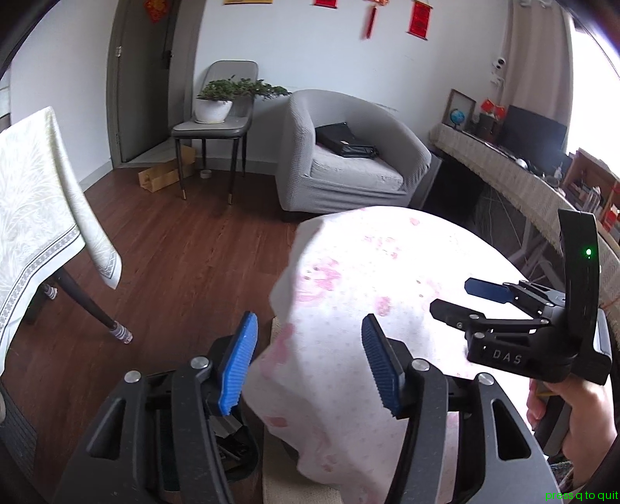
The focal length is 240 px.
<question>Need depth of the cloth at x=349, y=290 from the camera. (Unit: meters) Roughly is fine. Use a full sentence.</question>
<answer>The distance between the camera and the cloth at x=349, y=290 comes out to 0.25 m.</answer>
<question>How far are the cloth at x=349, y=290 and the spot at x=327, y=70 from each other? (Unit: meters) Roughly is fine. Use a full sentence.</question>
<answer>The vector from the cloth at x=349, y=290 to the spot at x=327, y=70 has a length of 1.52 m.</answer>
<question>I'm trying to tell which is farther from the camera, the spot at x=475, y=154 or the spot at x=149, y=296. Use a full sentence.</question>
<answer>Depth comparison of the spot at x=475, y=154 and the spot at x=149, y=296: the farther is the spot at x=475, y=154.</answer>
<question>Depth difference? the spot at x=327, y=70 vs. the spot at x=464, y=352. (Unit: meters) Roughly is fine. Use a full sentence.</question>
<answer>Along the depth axis, the spot at x=327, y=70 lies beyond the spot at x=464, y=352 by 0.96 m.</answer>
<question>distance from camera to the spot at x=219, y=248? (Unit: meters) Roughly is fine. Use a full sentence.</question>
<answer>In camera coordinates, the spot at x=219, y=248 has a depth of 1.00 m.</answer>
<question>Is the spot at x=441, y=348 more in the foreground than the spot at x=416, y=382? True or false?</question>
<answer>False.</answer>
